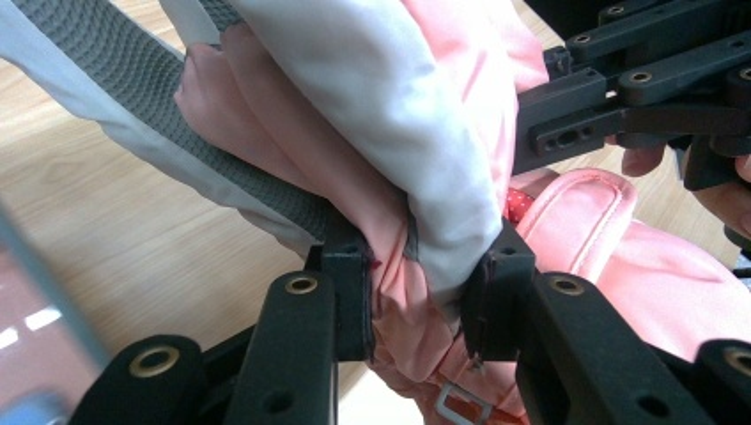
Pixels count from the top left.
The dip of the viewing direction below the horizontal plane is 60°.
